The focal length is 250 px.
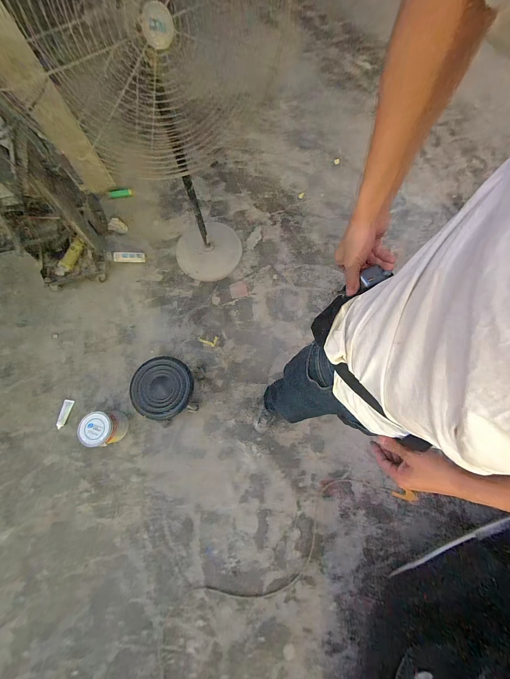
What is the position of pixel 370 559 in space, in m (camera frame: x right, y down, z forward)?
(0.524, 0.997, 1.119)

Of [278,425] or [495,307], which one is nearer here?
[495,307]

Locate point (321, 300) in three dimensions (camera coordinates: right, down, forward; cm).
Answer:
(39.4, -23.0, 145.4)

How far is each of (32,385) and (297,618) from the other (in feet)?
5.62

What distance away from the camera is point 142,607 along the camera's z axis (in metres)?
1.09

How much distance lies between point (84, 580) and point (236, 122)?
9.036ft

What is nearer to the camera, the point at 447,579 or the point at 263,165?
the point at 447,579

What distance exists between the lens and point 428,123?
0.29 metres

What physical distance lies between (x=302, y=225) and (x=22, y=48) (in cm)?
147.2

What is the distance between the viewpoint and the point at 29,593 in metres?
1.07

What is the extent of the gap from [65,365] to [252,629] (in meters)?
1.54

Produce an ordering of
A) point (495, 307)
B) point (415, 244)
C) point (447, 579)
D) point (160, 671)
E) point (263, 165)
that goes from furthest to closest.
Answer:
point (263, 165), point (415, 244), point (160, 671), point (447, 579), point (495, 307)

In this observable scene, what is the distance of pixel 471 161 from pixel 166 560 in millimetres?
2889

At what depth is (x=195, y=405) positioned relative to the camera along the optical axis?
1.27m

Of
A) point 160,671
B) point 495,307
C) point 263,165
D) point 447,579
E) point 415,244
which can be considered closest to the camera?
point 495,307

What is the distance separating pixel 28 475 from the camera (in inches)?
47.11

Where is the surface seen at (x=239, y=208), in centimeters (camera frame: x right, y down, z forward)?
(-9.8, -85.6, 161.0)

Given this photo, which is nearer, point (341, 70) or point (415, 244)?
point (415, 244)

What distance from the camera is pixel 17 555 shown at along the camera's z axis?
3.633ft

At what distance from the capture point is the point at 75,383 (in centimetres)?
133.7

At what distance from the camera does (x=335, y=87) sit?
1.83 meters

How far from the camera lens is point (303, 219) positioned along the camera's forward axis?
1.59 metres

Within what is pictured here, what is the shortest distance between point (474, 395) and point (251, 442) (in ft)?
3.92
